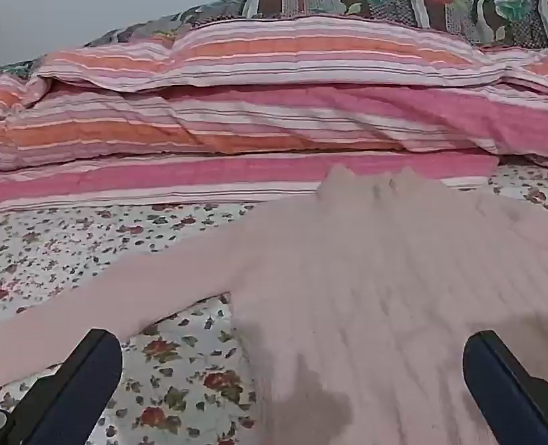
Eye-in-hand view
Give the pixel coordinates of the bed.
(180, 426)
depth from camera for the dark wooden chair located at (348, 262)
I don't see any dark wooden chair in this image.
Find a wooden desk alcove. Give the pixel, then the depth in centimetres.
There isn't a wooden desk alcove in this view.
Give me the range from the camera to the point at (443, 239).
Roughly 44.8 centimeters.
